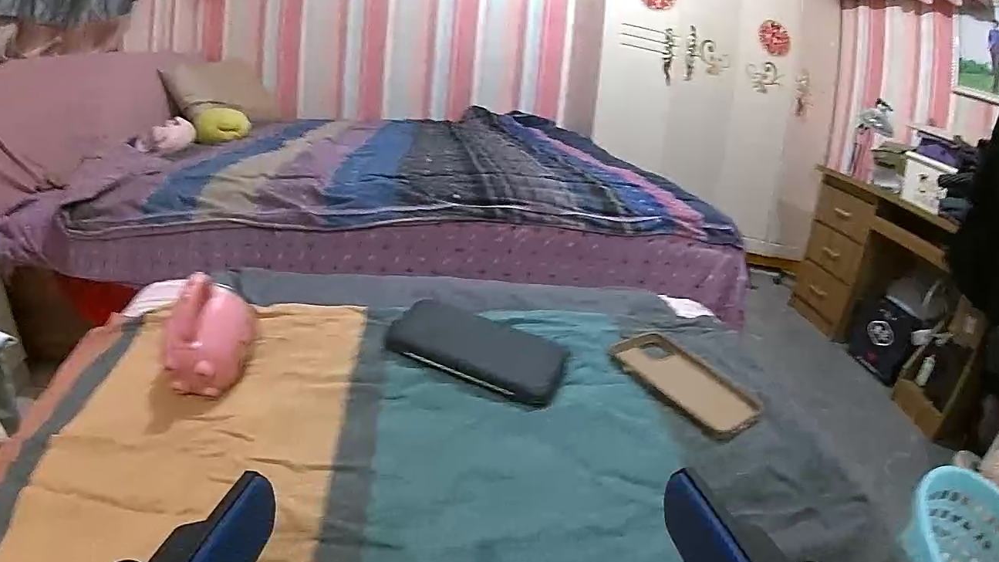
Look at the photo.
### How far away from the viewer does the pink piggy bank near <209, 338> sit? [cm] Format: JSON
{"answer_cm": 32.3}

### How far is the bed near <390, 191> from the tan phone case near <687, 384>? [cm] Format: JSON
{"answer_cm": 76.0}

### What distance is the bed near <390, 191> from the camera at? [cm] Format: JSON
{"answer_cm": 96.5}

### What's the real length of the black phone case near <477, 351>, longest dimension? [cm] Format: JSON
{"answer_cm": 15.8}

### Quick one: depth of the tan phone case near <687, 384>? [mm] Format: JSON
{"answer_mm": 399}

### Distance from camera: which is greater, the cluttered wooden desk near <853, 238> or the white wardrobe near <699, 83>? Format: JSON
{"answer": "white wardrobe"}

